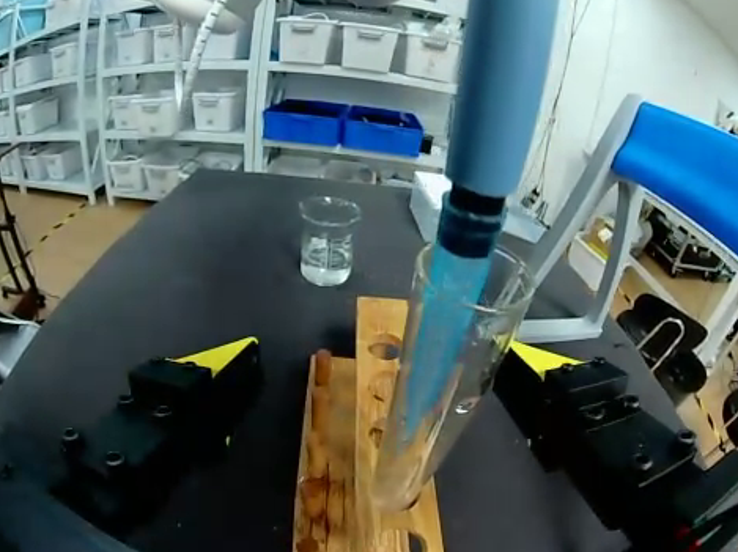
Query: From where this photo was taken, how far away is the spot at pixel (164, 261)? A rough figure will do.
Result: The depth is 36 centimetres.
Query: Can you tell me whether the spot at pixel (631, 364) or the spot at pixel (369, 68) is closer to the camera?
Result: Closer: the spot at pixel (631, 364)
Query: Work out how far the spot at pixel (332, 379) is from the camera's viewpoint. A rough figure will do.
Result: Somewhere near 25 centimetres.
Query: Find the distance between the spot at pixel (252, 222) and the camera. A rough figure will do.
Result: I'd estimate 46 centimetres.
Query: Determine whether the spot at pixel (210, 277) is located at a distance greater than 57 centimetres from the camera.
Result: no
Query: How far does the spot at pixel (603, 36) lie from the point of view of this shot? A rough figure will do.
Result: Its depth is about 157 centimetres.
Query: what is distance between the spot at pixel (210, 277) and the spot at pixel (332, 379)
A rough figure will do.
Result: roughly 20 centimetres
